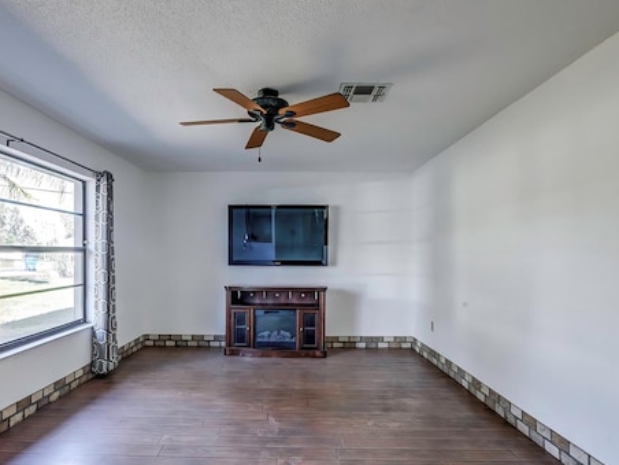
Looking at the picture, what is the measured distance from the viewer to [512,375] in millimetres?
3003

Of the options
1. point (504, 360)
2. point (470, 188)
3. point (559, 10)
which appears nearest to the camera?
point (559, 10)

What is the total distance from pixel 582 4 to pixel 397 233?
3.72 m

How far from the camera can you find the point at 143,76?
7.93 feet

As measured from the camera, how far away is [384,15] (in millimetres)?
1927

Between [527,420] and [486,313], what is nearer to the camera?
[527,420]

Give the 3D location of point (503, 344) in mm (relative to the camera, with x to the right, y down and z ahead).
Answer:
(1650, 978, 3151)

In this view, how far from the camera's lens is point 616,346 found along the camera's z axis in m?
2.13

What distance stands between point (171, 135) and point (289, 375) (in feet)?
9.61

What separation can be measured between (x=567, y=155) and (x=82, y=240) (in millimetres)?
4530

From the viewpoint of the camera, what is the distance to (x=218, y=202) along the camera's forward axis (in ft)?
17.6

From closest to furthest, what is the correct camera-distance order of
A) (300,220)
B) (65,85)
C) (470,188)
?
(65,85), (470,188), (300,220)

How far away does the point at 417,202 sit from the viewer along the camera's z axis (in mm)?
5359

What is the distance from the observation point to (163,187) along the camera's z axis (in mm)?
5321

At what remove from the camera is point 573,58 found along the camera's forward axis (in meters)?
2.44

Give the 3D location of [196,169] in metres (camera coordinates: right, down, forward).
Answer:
(-1.68, -0.91, 5.15)

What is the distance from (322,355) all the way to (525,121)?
3.45 meters

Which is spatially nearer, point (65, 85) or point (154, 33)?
point (154, 33)

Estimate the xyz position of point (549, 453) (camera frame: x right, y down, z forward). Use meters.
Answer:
(1.66, 1.55, 2.53)

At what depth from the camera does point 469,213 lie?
3.85 m

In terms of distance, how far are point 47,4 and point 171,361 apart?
3875 millimetres

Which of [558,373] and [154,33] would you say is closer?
[154,33]

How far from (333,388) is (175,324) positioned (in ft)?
9.10
